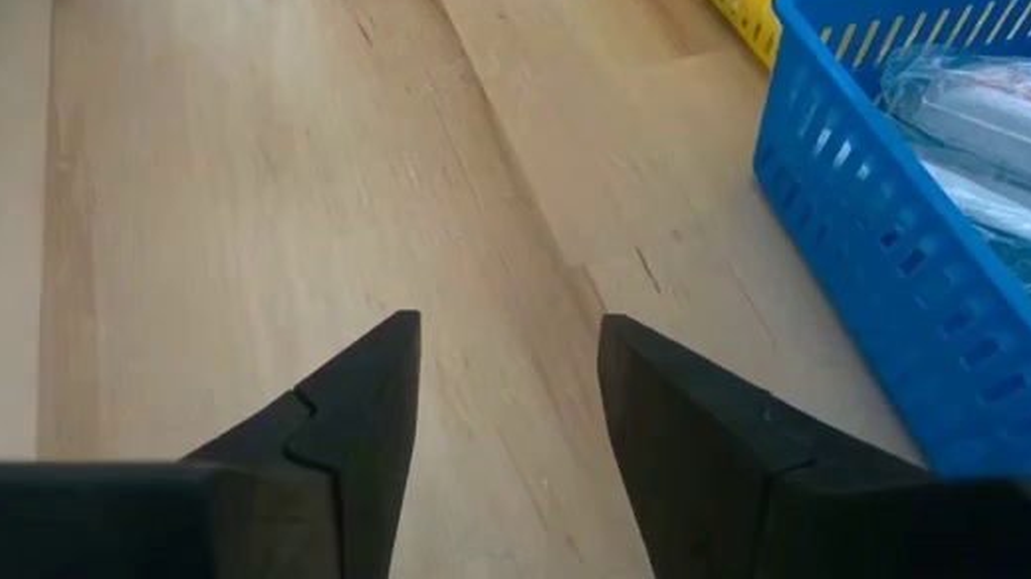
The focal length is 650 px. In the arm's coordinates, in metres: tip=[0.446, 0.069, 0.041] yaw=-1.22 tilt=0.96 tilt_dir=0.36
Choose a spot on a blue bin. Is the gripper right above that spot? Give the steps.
Blue bin: pixel (990, 381)
Where the gripper would land: (510, 430)
Offset right in the picture ≈ 0.089 m
Offset up in the picture ≈ -0.003 m
Picture right, in the arm's axes = (cos(yaw), sin(yaw)) = (cos(-1.22), sin(-1.22)) = (0.344, -0.939)
Picture up, in the arm's axes = (-sin(yaw), cos(yaw)) = (0.939, 0.344)
Move = offset right × picture right + offset up × picture up = 0.089 × (0.344, -0.939) + (-0.003) × (0.939, 0.344) = (0.028, -0.085) m
Target = tip + move = (0.446, 0.069) + (0.028, -0.085) = (0.474, -0.016) m
Distance to move = √(0.028² + (-0.085)²) = 0.089 m
Lined up (within 0.02 m)? 0.089 ≥ 0.02, so no
